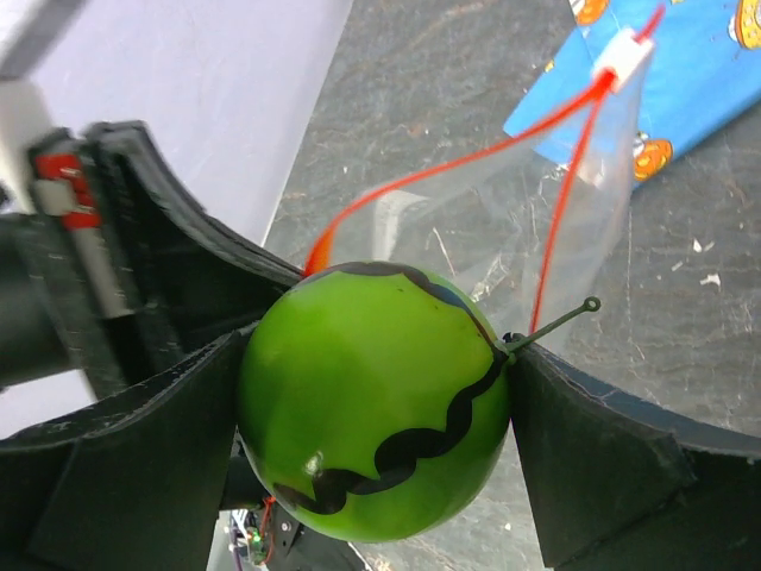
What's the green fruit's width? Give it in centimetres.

About 7 cm.

